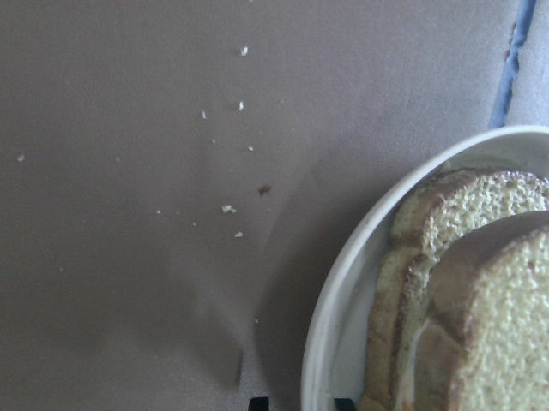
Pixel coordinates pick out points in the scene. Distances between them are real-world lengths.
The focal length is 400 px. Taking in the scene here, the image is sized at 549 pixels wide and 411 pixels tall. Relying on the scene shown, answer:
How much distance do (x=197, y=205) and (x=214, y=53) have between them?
54 millimetres

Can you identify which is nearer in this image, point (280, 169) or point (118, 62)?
point (118, 62)

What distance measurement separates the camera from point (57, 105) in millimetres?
125

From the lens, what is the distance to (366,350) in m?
0.17

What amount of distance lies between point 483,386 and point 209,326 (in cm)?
9.8

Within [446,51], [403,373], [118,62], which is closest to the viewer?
[118,62]

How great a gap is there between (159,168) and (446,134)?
0.13m

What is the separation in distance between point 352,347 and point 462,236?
62 mm

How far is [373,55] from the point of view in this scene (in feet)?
0.54

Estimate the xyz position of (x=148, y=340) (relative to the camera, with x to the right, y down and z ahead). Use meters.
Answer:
(-0.046, 0.048, 0.146)

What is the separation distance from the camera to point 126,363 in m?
0.14

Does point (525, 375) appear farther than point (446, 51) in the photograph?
No

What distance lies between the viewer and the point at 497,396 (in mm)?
134

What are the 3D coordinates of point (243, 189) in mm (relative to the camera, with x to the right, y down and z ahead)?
(-12, -7, 151)

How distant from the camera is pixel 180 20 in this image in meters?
0.13

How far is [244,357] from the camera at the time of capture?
0.529 ft

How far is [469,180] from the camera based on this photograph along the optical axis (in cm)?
15.7

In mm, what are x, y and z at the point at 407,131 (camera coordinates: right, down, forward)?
(58, -34, 175)

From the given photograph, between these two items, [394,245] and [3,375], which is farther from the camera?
[394,245]

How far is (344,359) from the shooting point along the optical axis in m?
0.16

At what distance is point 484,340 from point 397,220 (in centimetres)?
5.3

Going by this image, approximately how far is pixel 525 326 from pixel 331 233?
0.08m

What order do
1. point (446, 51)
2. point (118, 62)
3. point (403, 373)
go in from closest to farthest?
point (118, 62), point (403, 373), point (446, 51)
